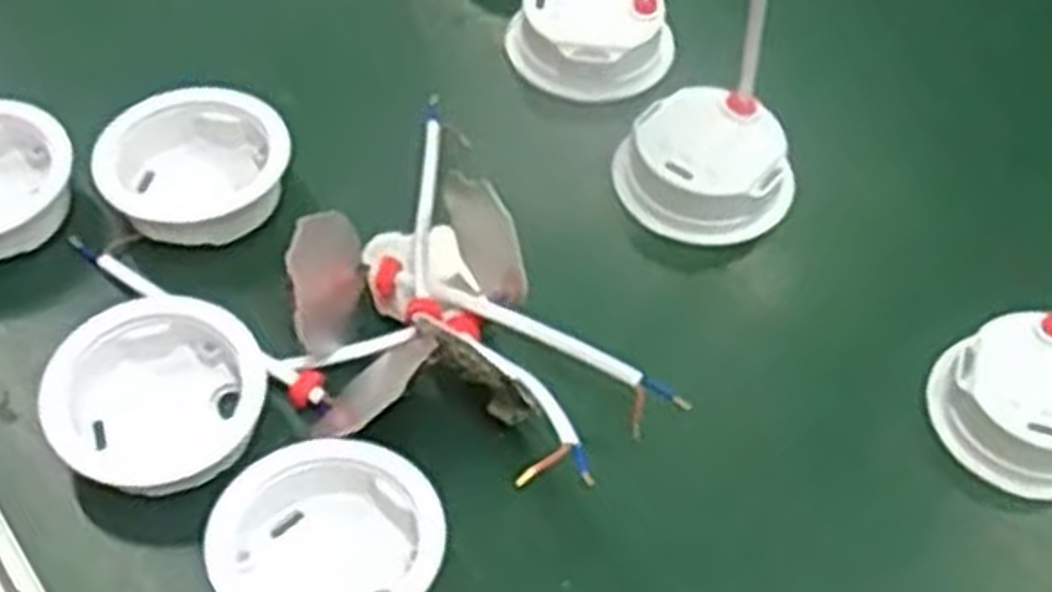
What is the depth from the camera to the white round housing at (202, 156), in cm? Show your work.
Edges: (88, 165), (290, 165)
Actual size across the view ~ 7.9 cm
Apparent size = 290 - 88 = 202 px
Focal length ~ 1270 px
Distance = focal length * actual size / apparent size = 1270 * 7.9 / 202 = 49.7 cm
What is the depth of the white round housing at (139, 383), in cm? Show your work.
Edges: (36, 396), (267, 394)
Actual size across the view ~ 8.0 cm
Apparent size = sqrt((267 - 36)**2 + (396 - 394)**2) = 231 px
Distance = focal length * actual size / apparent size = 1270 * 8.0 / 231 = 44.0 cm
